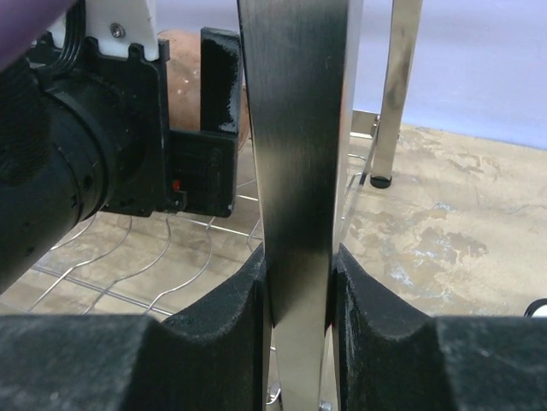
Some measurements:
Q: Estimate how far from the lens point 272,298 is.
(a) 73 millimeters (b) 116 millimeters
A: b
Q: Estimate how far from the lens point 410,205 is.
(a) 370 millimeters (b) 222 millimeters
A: a
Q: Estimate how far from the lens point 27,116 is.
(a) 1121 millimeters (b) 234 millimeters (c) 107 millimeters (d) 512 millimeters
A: c
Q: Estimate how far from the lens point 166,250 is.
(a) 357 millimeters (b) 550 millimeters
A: a
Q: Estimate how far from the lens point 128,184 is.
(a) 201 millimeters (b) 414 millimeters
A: a
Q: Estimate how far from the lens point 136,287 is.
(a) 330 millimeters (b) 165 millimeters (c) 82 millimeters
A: a
